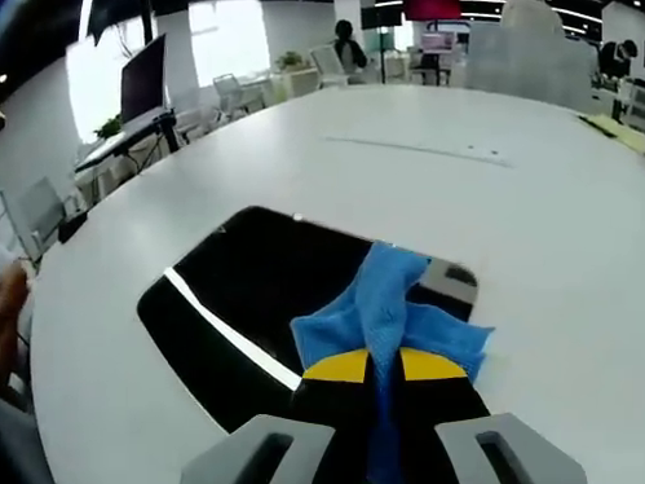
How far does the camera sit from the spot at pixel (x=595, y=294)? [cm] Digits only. 11.2
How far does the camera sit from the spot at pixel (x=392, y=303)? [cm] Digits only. 11.6
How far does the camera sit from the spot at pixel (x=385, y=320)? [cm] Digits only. 11.1
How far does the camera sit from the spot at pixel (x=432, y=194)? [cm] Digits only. 24.1
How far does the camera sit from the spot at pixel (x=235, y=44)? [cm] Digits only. 393.7
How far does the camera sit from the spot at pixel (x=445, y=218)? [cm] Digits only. 21.0
